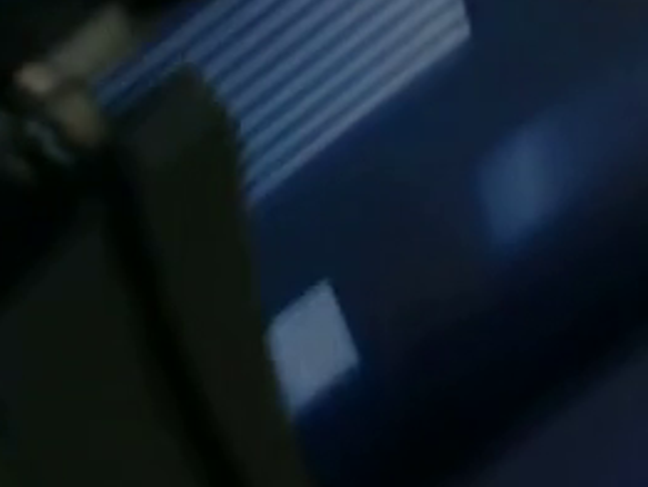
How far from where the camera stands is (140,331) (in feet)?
0.377

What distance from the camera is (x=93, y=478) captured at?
0.107 metres

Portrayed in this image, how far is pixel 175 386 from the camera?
120mm

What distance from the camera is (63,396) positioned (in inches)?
4.12

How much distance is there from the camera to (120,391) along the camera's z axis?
0.366 feet

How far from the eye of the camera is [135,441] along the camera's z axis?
0.113 meters

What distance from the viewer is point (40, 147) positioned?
0.109m
